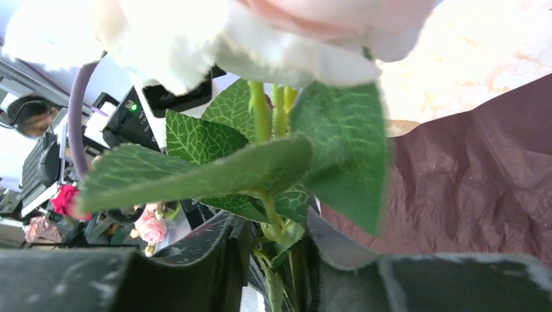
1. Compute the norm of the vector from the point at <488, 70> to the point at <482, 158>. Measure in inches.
6.3 inches
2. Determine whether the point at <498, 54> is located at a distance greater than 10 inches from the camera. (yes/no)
yes
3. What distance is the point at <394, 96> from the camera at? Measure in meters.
0.538 meters
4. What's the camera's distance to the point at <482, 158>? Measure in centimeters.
37.4 centimeters
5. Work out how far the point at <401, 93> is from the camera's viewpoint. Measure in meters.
0.531 meters
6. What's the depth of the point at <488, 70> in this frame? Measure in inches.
17.1 inches
